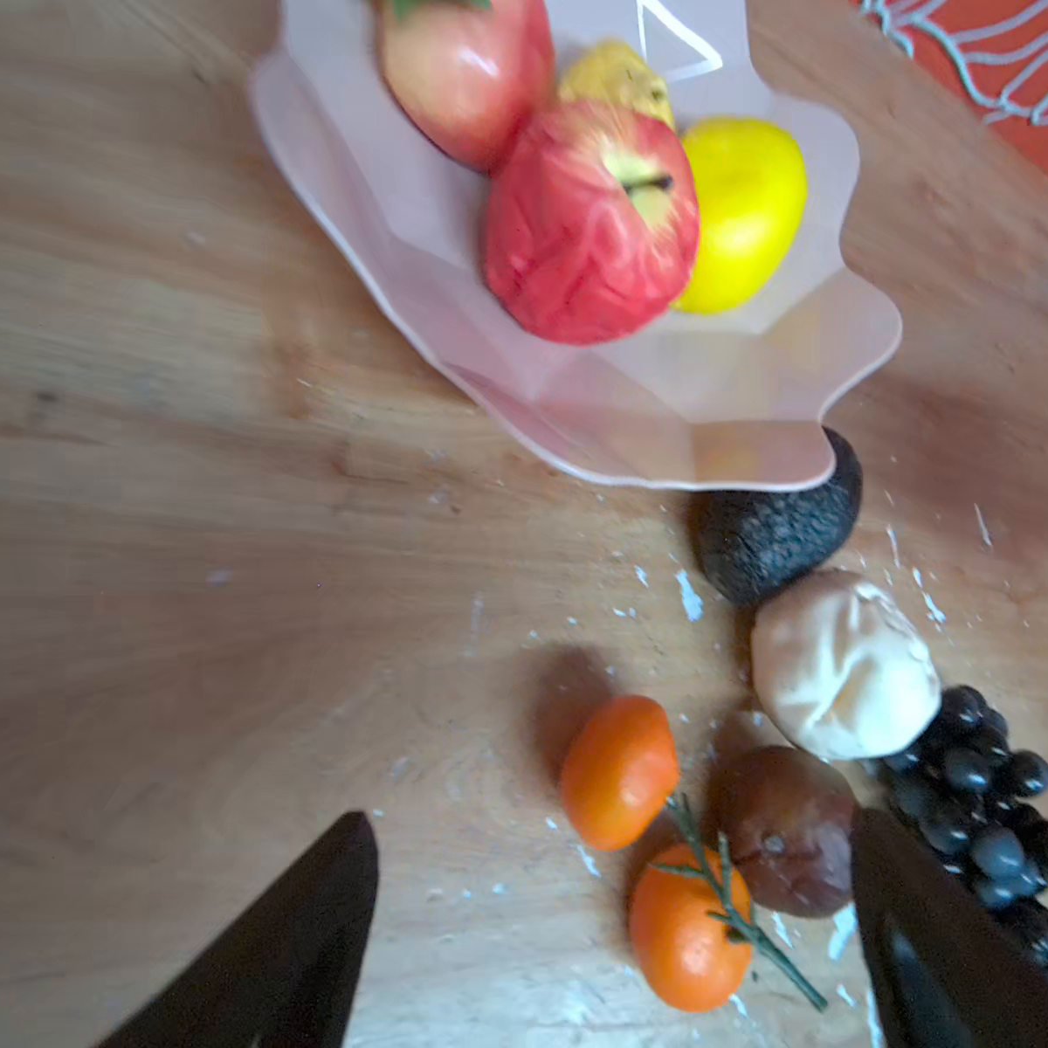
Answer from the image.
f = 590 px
What's the actual width across the red wrinkled fruit near (593, 216)? In m, please. Just the number.
0.069
Estimate the distance that separates the pale pink fruit bowl near (692, 405) and the red wrinkled fruit near (593, 216). In m, please. Just the number.
0.087
The big lemon near (745, 155) and the dark avocado near (768, 536): distance? In m, please. Just the number.
0.138
For the dark avocado near (768, 536) and the red wrinkled fruit near (593, 216), whose distance to the camera is larger?
dark avocado
